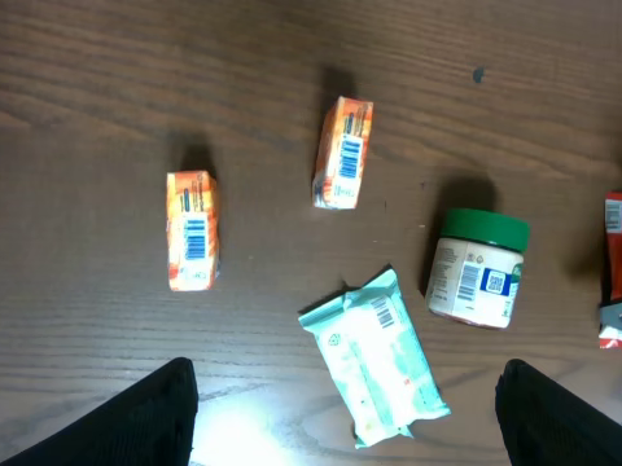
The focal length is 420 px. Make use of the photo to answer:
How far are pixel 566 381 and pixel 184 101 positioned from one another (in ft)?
1.401

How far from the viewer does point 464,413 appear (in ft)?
1.215

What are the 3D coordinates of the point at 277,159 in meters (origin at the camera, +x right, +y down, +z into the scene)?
(-0.024, -0.056, 0.328)

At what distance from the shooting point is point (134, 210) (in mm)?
308

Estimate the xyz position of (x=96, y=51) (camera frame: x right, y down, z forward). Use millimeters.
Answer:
(-146, -125, 300)

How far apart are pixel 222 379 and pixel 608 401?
1.262ft

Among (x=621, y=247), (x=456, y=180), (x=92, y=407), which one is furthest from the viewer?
(x=621, y=247)

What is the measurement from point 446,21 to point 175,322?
331mm

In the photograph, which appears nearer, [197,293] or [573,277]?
[197,293]

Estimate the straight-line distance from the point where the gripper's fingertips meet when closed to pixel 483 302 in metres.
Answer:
0.234

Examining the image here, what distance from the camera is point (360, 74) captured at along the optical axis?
1.111 ft

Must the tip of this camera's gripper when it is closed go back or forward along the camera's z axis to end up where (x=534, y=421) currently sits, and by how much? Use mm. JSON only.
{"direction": "back", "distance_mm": 19}

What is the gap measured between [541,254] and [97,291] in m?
0.374

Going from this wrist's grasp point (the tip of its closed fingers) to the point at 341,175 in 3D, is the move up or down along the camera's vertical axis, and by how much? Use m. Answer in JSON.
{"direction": "up", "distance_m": 0.073}

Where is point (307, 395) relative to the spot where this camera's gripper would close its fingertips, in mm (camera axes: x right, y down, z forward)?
(-8, 97, 245)

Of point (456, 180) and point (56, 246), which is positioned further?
point (456, 180)

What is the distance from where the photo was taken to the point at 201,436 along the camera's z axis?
32.4cm

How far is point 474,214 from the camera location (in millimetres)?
305

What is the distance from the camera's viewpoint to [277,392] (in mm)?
335

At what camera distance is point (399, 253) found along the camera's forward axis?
1.153ft

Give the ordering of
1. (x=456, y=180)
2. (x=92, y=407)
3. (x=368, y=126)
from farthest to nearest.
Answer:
(x=456, y=180) > (x=92, y=407) > (x=368, y=126)

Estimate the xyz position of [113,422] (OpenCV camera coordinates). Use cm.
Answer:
(-3.1, 3.0, 6.8)

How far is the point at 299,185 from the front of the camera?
1.089ft

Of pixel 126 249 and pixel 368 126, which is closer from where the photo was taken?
pixel 368 126

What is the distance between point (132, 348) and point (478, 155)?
320 mm

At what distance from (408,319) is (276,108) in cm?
19.7

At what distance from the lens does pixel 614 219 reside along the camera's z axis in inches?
15.26
